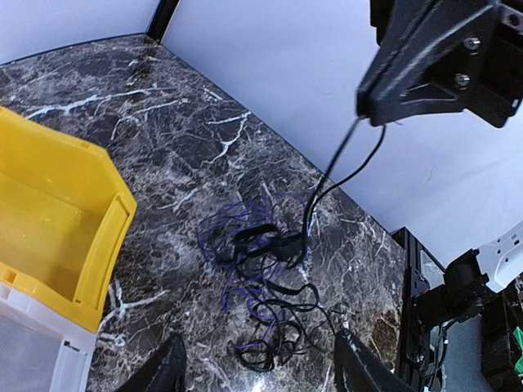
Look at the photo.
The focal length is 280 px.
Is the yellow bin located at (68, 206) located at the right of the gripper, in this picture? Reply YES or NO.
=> NO.
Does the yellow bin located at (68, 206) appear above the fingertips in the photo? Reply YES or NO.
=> YES.
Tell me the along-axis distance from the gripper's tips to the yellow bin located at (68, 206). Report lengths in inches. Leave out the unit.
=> 5.4
